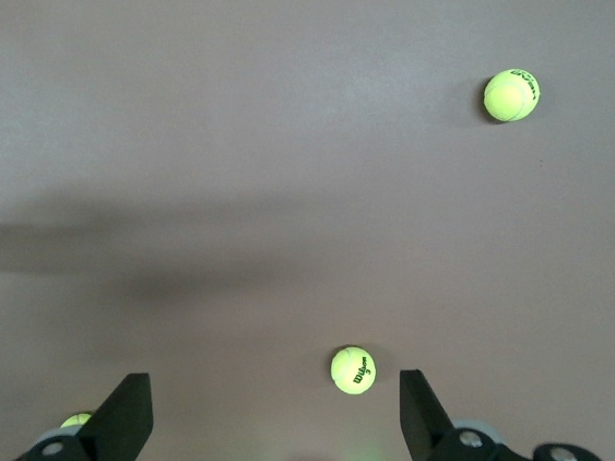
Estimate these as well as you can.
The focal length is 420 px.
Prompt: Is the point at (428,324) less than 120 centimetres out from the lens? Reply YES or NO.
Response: YES

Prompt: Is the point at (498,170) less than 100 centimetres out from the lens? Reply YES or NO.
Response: YES

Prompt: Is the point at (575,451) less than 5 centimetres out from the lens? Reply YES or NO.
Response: NO

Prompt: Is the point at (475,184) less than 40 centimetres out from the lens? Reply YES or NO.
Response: NO

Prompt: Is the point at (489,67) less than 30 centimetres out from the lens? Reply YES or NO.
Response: NO

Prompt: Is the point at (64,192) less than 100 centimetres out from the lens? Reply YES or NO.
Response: YES

